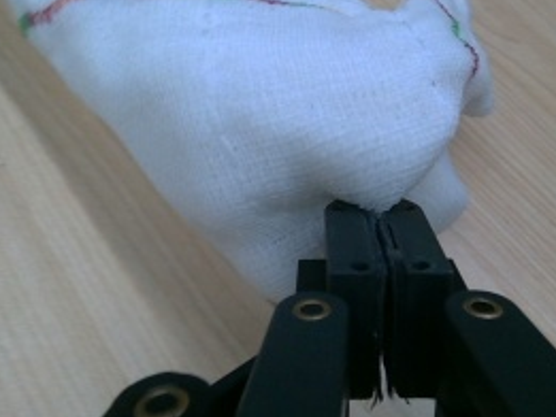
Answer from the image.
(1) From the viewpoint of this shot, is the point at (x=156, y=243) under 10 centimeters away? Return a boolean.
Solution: False
